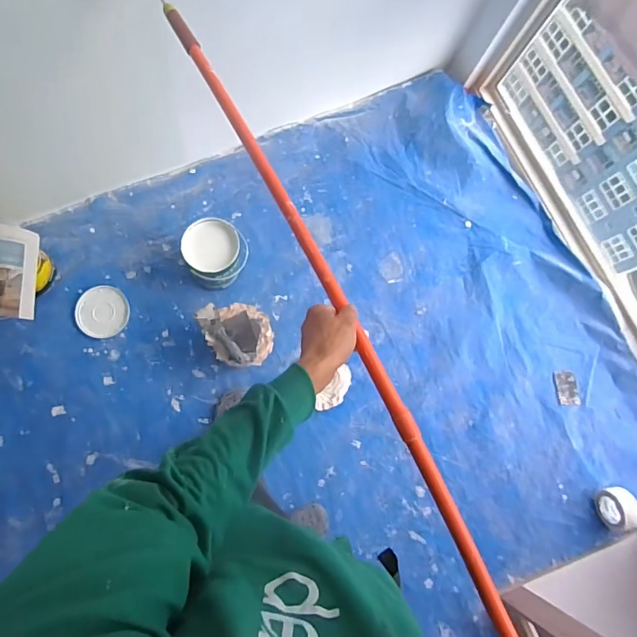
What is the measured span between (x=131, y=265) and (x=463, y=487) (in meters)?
1.242

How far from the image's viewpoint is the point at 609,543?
4.904 feet

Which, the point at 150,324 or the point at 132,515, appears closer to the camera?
the point at 132,515

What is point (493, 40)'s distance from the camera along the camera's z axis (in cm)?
154.9

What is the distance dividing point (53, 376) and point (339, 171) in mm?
1164

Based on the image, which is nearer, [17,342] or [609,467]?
[17,342]

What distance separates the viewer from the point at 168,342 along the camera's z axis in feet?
4.613

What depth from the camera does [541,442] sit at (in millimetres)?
1519

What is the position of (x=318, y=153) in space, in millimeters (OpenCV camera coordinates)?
(-17, -572, 1597)

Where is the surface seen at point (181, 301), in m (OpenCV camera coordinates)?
(-0.458, -0.059, 1.440)

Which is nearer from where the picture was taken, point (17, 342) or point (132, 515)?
point (132, 515)

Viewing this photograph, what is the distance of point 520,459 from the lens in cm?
150.7

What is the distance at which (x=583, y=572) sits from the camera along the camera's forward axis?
162.1cm

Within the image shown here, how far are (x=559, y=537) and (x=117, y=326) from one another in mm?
1465

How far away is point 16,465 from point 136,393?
411mm

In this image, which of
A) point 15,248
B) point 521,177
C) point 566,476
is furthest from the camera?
point 521,177

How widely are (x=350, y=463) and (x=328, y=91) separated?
1.285 metres

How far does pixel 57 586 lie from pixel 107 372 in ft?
4.022

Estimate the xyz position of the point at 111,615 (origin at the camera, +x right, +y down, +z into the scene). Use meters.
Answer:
(-0.105, 0.148, 0.216)

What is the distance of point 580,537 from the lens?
148.4 centimetres

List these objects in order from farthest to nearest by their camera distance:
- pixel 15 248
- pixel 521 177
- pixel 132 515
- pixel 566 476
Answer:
pixel 521 177 > pixel 566 476 > pixel 15 248 > pixel 132 515

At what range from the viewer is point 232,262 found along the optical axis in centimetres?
132.3

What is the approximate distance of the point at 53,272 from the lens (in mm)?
1379
